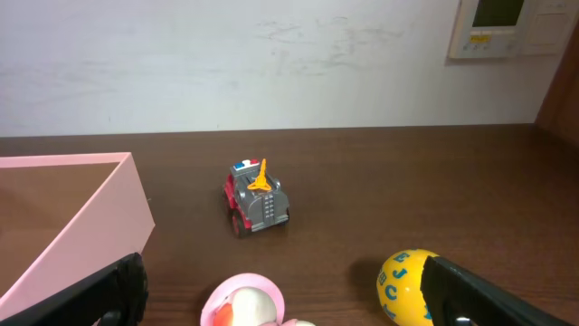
To get the ball out of the picture by the shortest sideways route, do I slide it left or right?
Answer:
right
Which way would a fan aimed from the toy police truck at the ball push the air, right or left as seen by the camera?
Answer:
right
